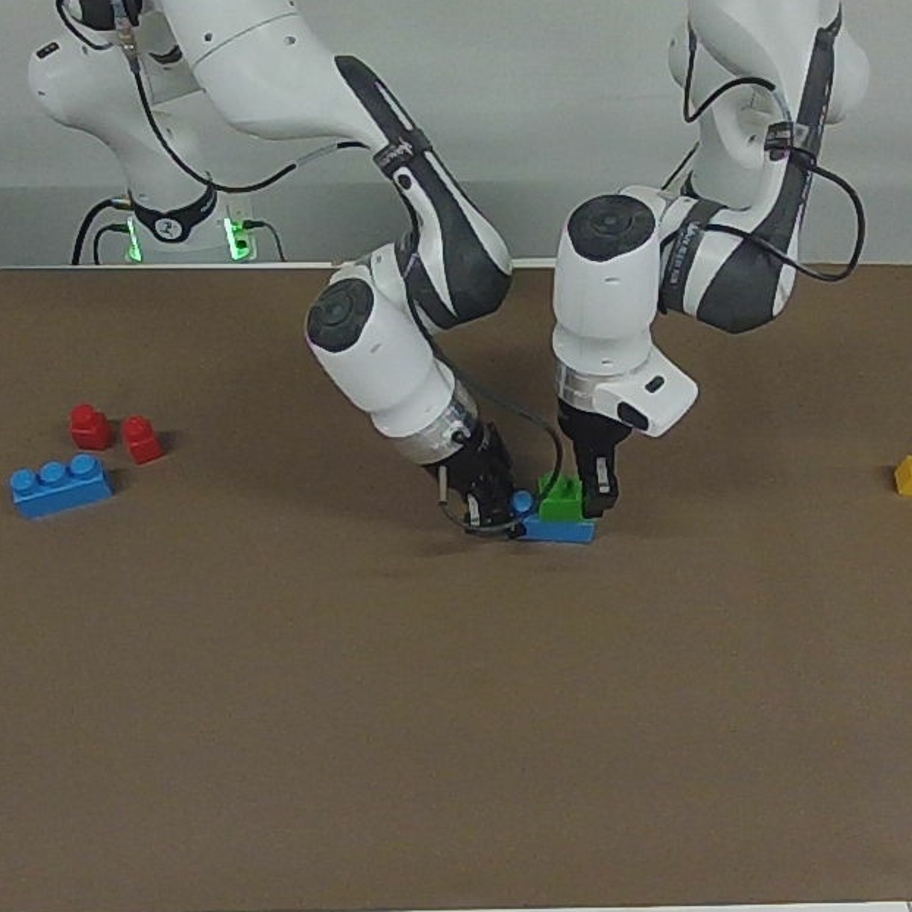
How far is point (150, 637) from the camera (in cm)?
92.1
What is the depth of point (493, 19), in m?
1.622
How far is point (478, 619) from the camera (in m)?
0.941
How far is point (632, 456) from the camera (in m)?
1.067
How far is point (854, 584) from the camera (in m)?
0.966
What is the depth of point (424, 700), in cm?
89.2
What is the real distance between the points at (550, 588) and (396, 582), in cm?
16.5
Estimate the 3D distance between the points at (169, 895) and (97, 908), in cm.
6.1
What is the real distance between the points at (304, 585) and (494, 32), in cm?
115.7
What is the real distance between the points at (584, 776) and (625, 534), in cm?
27.0
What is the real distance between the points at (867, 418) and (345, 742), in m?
0.725
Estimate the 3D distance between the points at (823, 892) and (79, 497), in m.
0.841
